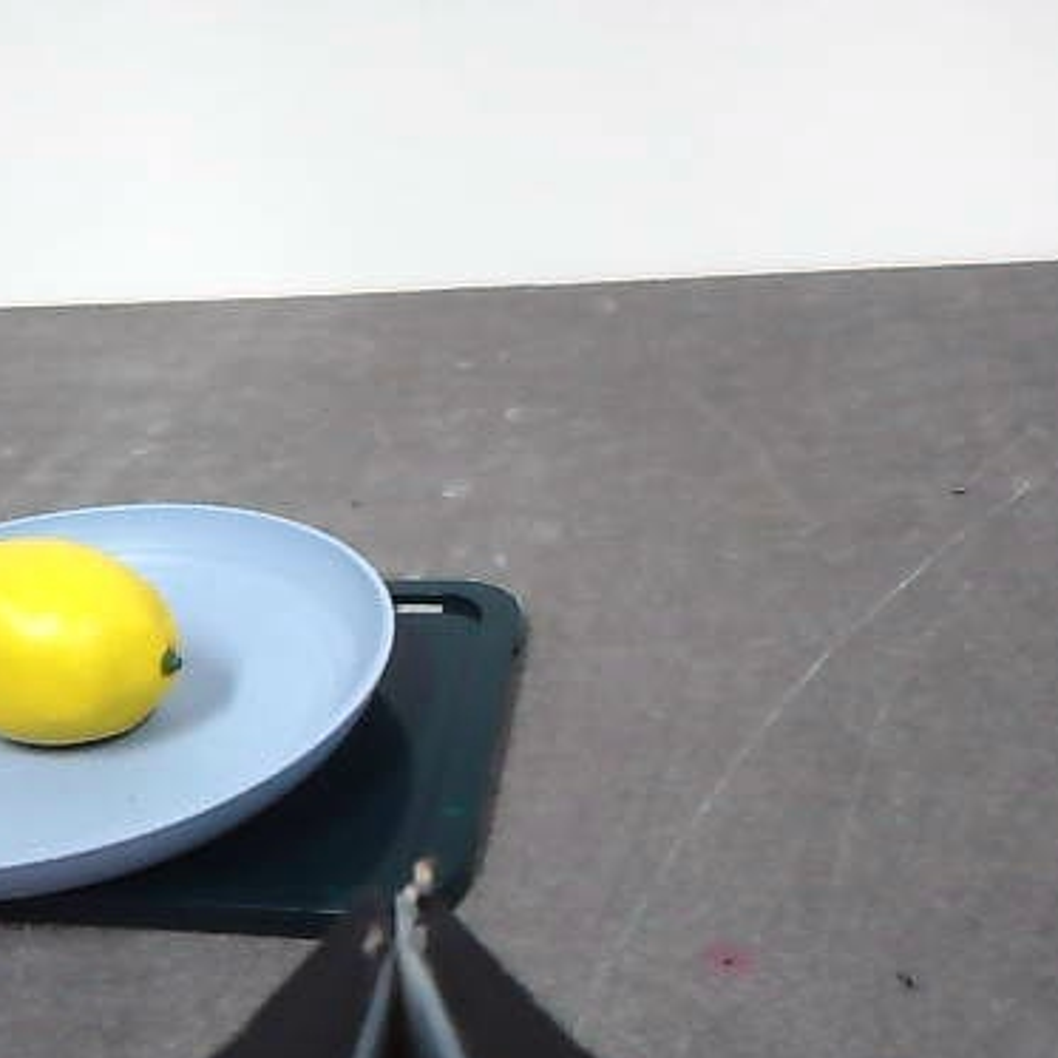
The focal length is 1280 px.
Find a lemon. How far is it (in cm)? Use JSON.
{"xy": [49, 639], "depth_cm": 33.7}
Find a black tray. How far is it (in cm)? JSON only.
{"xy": [404, 792], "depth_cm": 34.1}
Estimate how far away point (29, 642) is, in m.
0.34
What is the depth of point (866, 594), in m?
0.42
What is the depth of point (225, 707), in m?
0.38
